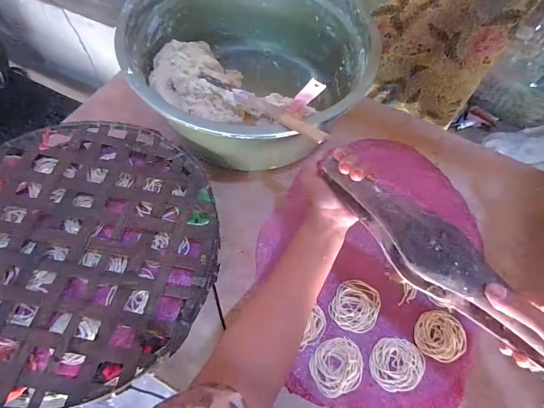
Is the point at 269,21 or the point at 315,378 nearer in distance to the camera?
the point at 315,378

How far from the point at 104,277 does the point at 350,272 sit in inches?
14.34

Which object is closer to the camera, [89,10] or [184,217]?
[184,217]

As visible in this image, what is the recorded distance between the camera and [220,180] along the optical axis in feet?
1.883

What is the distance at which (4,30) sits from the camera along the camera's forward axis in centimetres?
129.9

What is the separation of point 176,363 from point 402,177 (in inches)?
19.40

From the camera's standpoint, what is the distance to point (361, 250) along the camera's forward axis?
21.22 inches

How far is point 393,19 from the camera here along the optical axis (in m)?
0.644

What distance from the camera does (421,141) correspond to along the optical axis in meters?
0.650

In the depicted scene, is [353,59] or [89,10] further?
[89,10]

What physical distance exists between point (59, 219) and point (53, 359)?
19.4cm

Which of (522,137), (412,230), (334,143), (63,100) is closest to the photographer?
(412,230)

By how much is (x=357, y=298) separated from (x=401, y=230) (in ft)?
0.617

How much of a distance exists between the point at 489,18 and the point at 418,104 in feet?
0.654

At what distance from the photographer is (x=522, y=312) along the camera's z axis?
12.26 inches

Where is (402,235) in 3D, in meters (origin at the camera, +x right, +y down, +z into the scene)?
(0.143, 0.034, 0.364)

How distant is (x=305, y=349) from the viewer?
0.477 metres

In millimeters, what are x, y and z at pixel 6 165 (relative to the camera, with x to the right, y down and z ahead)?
(-411, -59, 516)

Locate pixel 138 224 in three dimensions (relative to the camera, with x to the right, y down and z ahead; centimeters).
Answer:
(-20.3, 3.1, 50.8)

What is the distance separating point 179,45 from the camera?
23.12 inches

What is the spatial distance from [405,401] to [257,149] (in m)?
0.432

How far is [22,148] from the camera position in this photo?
0.527 m

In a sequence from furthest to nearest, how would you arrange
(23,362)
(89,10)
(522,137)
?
(89,10)
(522,137)
(23,362)
